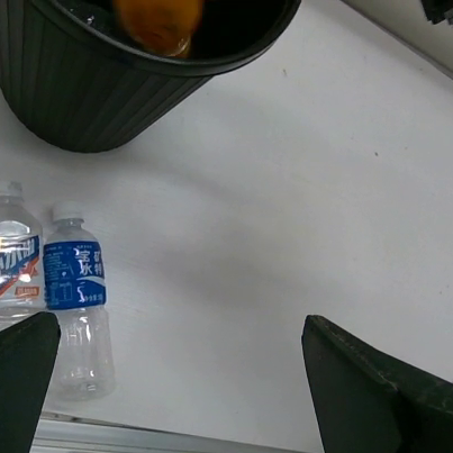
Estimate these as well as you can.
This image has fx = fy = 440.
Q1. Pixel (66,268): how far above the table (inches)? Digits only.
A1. 2.3

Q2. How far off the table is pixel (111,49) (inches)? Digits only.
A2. 10.5

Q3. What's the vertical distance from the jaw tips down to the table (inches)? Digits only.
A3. 14.8

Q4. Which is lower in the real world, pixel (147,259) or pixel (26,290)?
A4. pixel (147,259)

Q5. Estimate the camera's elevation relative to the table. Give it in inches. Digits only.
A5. 20.3

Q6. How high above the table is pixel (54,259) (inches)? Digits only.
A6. 2.1

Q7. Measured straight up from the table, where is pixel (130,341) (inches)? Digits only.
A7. 0.0

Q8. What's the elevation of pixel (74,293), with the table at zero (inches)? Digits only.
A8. 2.3

